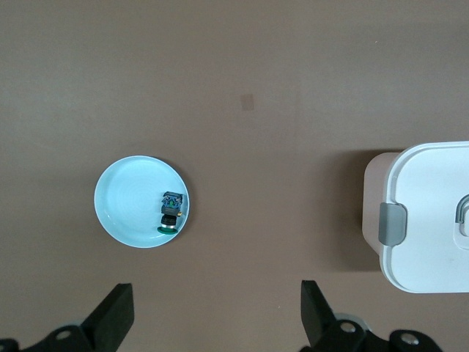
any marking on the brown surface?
There's a small, faint, squarish mark slightly darker than the rest of the surface.
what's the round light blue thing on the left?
A plate
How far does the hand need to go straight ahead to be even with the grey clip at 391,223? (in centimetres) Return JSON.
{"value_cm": 25.5}
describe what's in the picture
A light blue plate holding a small dark blue, black and green object sits on a brown surface, with a white lidded container on the right and black gripper fingers at the bottom.
